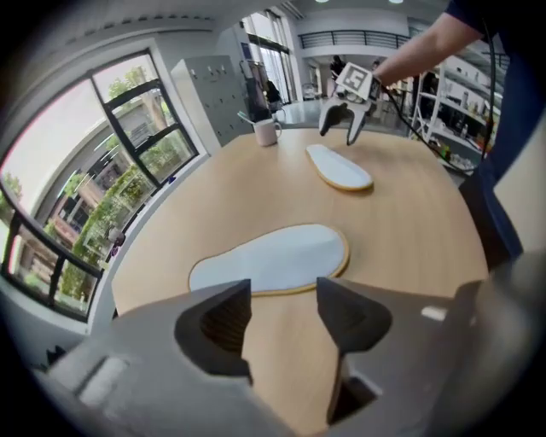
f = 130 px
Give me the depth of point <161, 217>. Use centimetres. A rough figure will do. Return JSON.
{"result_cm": 38}
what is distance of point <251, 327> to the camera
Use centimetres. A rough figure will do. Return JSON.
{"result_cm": 15}
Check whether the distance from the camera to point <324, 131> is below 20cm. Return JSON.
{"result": false}
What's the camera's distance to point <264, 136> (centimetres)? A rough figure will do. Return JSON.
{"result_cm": 46}
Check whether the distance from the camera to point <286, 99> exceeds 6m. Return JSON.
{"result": false}
